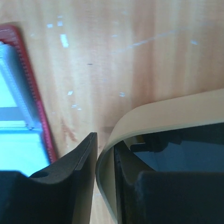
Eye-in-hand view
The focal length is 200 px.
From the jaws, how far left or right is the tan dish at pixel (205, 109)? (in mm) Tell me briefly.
It comes to 55 mm to the right.

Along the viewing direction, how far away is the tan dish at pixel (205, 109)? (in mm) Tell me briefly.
104 mm from the camera.

